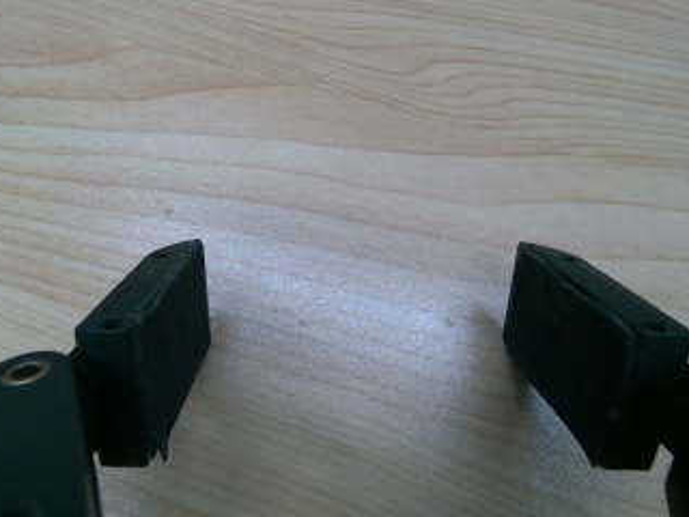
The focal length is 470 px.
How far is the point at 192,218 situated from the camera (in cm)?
11.8

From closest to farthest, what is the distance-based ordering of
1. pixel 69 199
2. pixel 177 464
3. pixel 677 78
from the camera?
pixel 177 464
pixel 69 199
pixel 677 78

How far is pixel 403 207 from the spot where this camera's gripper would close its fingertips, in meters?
0.025

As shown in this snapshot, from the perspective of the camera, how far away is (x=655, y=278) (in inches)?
4.57

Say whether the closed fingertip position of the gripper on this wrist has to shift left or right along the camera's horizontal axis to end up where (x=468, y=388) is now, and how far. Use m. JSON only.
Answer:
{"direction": "right", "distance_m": 0.023}

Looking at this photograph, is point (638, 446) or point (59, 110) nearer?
point (638, 446)

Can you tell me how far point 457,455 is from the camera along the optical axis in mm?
94

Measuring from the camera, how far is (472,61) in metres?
0.151

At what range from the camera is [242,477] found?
0.090 metres

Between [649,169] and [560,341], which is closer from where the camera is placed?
[560,341]

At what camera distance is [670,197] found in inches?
5.06

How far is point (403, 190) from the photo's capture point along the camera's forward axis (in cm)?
12.5

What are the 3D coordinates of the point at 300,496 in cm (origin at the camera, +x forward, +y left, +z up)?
(8.9, 0.8, -4.5)

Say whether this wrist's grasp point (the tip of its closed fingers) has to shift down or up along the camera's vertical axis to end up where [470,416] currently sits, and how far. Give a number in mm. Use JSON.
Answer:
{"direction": "down", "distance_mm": 26}

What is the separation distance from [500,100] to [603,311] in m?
0.094

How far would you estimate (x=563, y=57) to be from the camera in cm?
15.4

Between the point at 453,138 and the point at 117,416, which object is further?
the point at 453,138

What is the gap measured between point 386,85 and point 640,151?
0.075 m

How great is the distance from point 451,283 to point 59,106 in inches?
4.84

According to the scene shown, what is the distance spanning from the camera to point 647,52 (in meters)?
0.157

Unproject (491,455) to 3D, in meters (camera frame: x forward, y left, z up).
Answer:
(0.094, -0.029, -0.039)

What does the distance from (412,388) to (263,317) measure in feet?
0.118

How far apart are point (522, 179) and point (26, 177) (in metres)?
0.134

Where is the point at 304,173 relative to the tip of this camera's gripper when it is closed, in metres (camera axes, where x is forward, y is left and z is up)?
(0.013, 0.014, 0.029)

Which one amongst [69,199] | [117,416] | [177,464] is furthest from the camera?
[69,199]

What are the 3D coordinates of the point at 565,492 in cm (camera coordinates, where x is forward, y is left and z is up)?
(9.2, -4.2, -4.5)

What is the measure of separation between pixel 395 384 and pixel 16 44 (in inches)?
6.26
